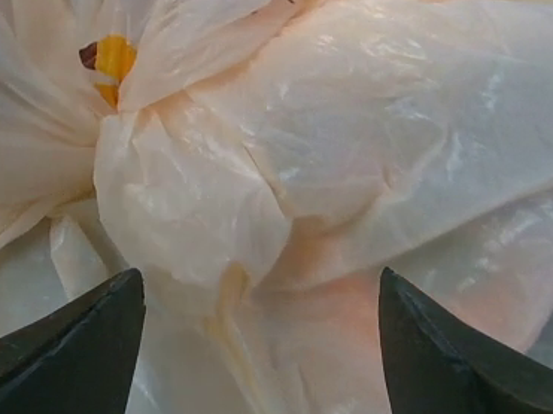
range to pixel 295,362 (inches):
6
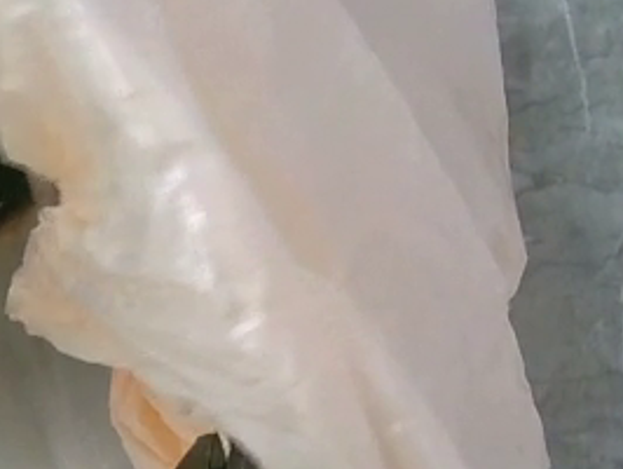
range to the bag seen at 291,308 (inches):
5
